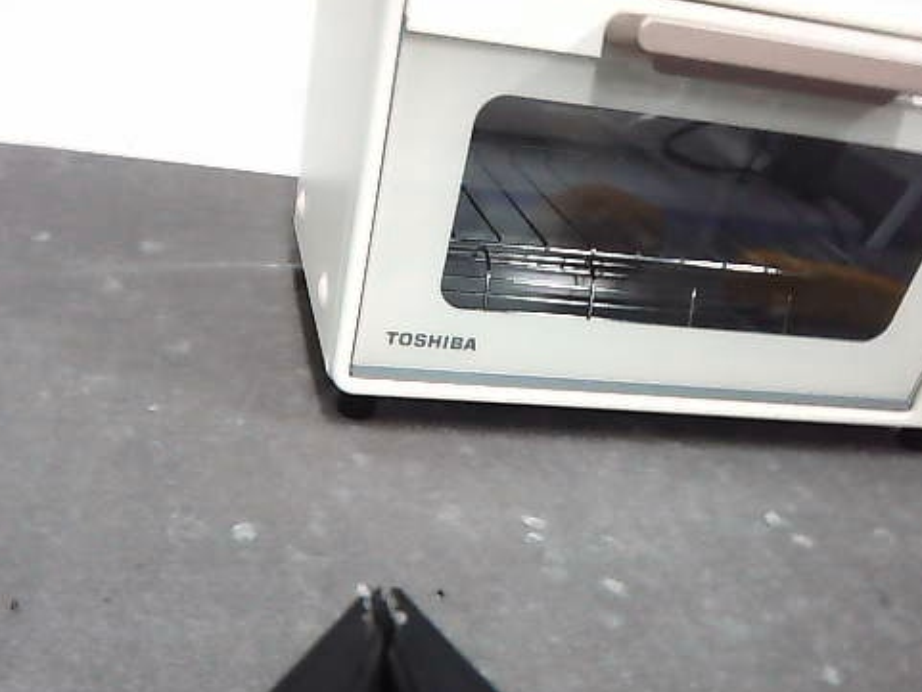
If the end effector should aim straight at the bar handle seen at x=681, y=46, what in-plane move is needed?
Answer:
right: 10.3 centimeters / up: 9.3 centimeters
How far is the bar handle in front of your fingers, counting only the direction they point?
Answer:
22.8 centimeters
